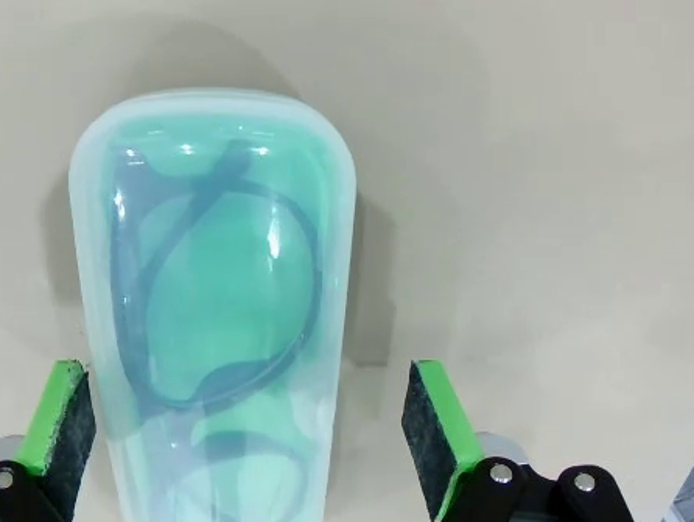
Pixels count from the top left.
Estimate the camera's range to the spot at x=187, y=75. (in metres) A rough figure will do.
Estimated at 0.12 meters.
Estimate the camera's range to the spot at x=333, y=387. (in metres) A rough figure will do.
Estimated at 0.15 meters.
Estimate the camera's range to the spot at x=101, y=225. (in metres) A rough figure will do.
Estimated at 0.12 meters.
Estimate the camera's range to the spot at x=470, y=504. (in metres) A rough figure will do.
Estimated at 0.09 meters.
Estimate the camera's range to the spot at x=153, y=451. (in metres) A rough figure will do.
Estimated at 0.14 meters.
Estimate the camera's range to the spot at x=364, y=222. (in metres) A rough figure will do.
Estimated at 0.14 meters.
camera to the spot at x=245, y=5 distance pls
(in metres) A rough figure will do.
0.12 meters or so.
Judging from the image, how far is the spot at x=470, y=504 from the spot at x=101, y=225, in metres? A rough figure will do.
Best guess: 0.10 meters.
